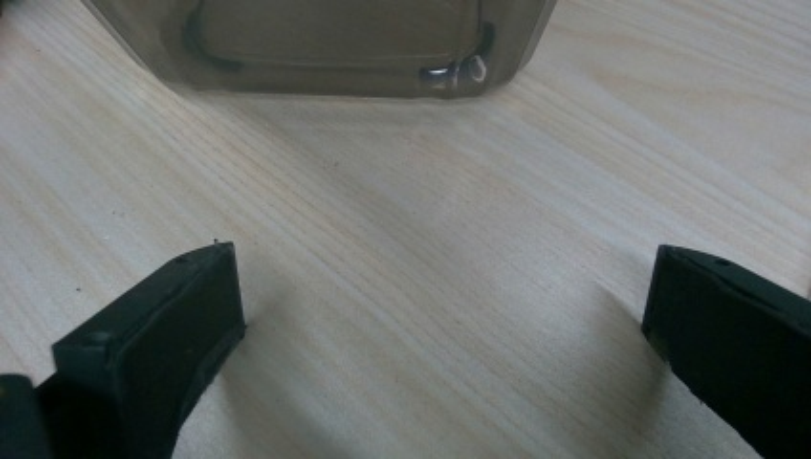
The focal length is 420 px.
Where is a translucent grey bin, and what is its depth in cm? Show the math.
Position in the image: (389, 48)
Edges: (129, 48), (534, 48)
Size in the image = 534 - 129 = 405 px
Real size ≈ 13.7 cm
Distance from the camera = focal length · real size / size in the image = 420 · 13.7 / 405 = 14.2 cm
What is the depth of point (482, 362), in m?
0.095
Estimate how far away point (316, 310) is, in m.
0.101
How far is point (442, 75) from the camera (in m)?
0.133
